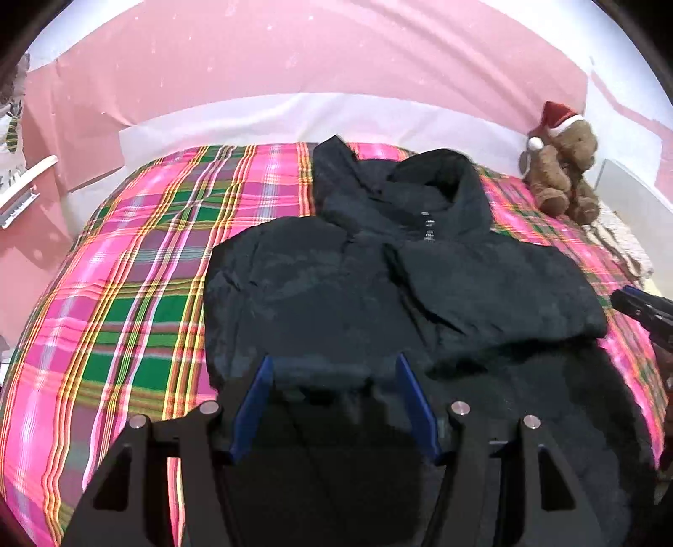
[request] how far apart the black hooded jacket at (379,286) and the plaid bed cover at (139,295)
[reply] Close to 26.7 centimetres.
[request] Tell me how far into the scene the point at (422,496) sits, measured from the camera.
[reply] Close to 11.1 centimetres.
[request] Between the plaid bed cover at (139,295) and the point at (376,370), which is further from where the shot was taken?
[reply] Probably the plaid bed cover at (139,295).
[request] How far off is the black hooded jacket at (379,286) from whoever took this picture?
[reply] The black hooded jacket at (379,286) sits about 20.6 centimetres away.
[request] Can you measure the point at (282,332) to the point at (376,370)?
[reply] Roughly 7.1 centimetres in a straight line.
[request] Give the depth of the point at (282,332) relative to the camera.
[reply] It's 17.9 centimetres away.
